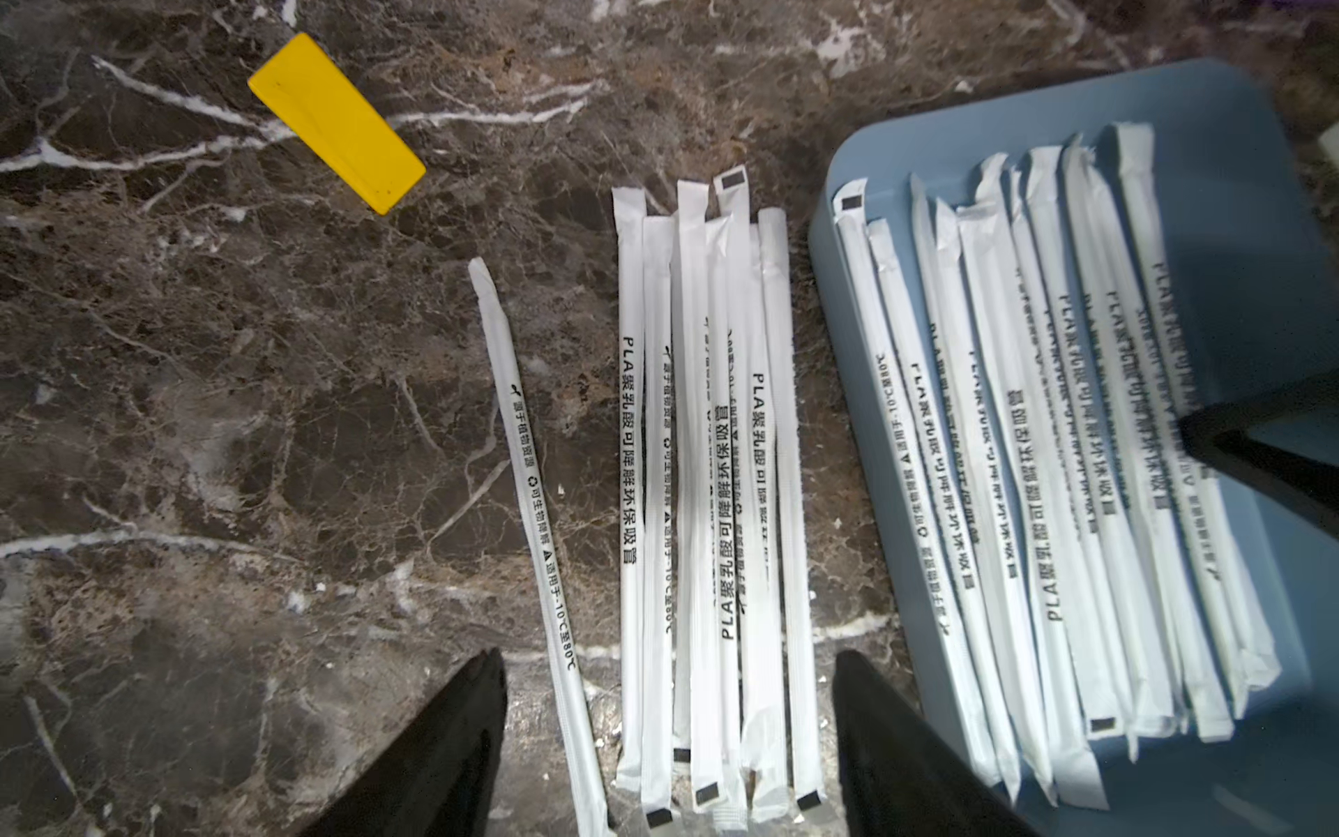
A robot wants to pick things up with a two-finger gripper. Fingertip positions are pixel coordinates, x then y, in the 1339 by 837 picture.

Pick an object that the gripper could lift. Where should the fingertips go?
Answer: [[315, 188], [402, 105]]

